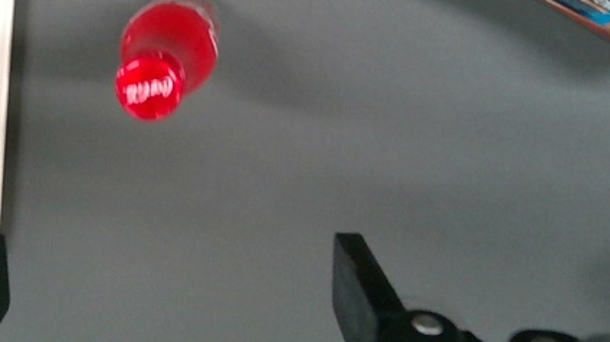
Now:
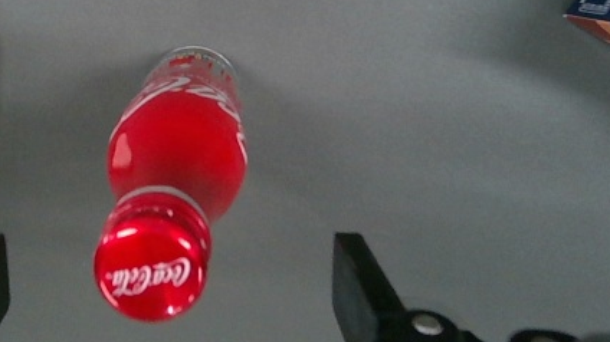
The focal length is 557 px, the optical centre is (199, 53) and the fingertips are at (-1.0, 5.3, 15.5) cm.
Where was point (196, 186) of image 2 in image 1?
[179, 55]
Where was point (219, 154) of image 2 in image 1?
[197, 43]
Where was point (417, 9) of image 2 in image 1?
out of view
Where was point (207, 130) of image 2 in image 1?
[187, 24]
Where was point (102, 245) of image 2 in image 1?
[120, 73]
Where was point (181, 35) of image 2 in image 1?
out of view
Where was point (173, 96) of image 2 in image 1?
[165, 6]
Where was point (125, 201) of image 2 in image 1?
[133, 53]
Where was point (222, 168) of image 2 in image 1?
[199, 52]
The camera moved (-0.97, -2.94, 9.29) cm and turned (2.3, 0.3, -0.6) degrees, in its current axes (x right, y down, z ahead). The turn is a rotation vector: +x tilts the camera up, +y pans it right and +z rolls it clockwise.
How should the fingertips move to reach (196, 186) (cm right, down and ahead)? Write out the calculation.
In image 1: (179, 55)
Lens distortion: small
Without the rotation = (179, 55) rotated by (-2.3, -0.3, 0.6) degrees = (176, 77)
Disparity in y = 77 - 186 = -109 px
Pixels from centre = 77 - 53 = 24 px
Depth = (focal length * move down - pixels from centre * move ahead) / disparity = (557 * (-2.94) - 24 * 9.29) / (-109) = (-1637.58 - 222.96) / (-109) = -1860.54 / (-109) = 17.1 cm
Right of the camera = (x - centre x) * depth / focal length = (196 - 199) * 17.1 / 557 = -0.1 cm
Down from the camera = (y - centre y) * depth / focal length = (186 - 53) * 17.1 / 557 = 4.1 cm
Offset = (right, down, depth) - fingertips = (-0.1, 4.1, 17.1) - (-1.0, 5.3, 15.5) = (0.9, -1.2, 1.6) cm
Is that point where the fingertips would close? no
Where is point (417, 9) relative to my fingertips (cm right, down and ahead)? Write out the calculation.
In image 1: out of view, so can't triangulate
Depth ≈ 30.5 cm
Right of the camera = (x - centre x) * depth / focal length = (417 - 199) * 30.5 / 557 = 11.9 cm
Down from the camera = (y - centre y) * depth / focal length = (9 - 53) * 30.5 / 557 = -2.4 cm
Offset = (right, down, depth) - fingertips = (11.9, -2.4, 30.5) - (-1.0, 5.3, 15.5) = (12.9, -7.7, 15.0) cm
Is that point where the fingertips would close? no
